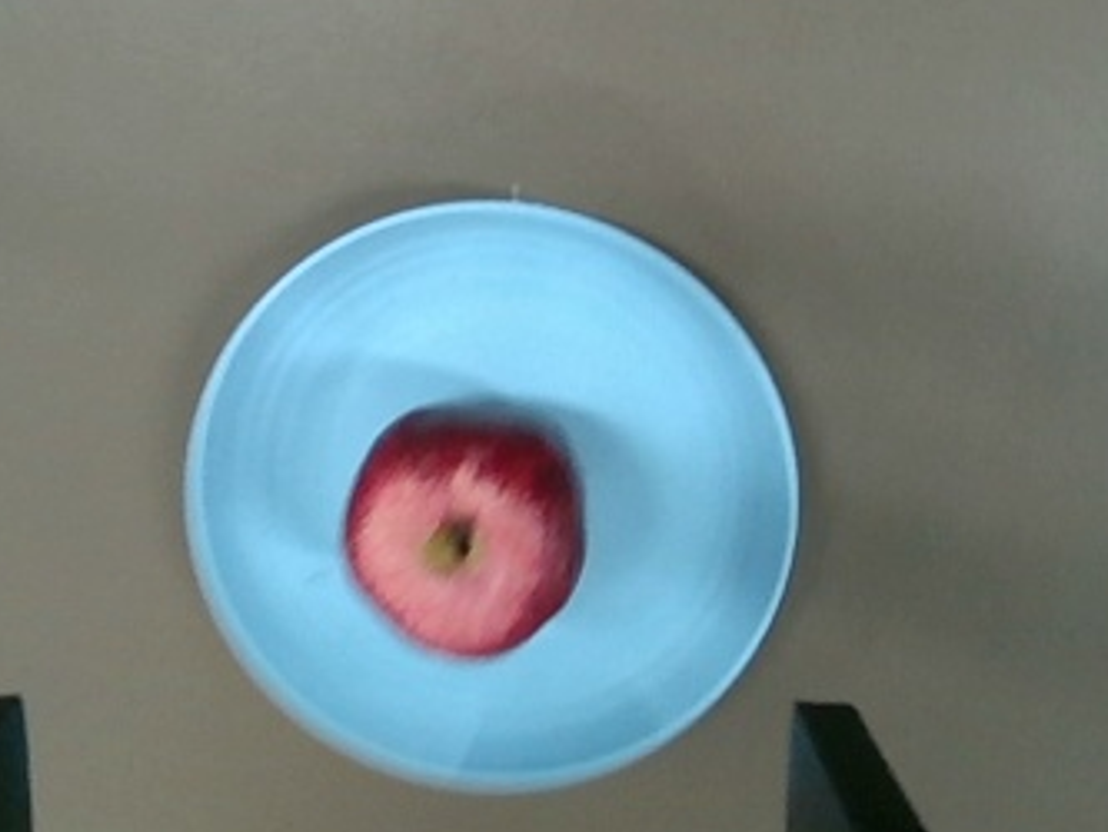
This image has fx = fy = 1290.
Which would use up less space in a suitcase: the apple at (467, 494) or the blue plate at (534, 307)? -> the apple
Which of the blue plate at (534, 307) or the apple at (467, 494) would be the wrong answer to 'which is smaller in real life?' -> the blue plate
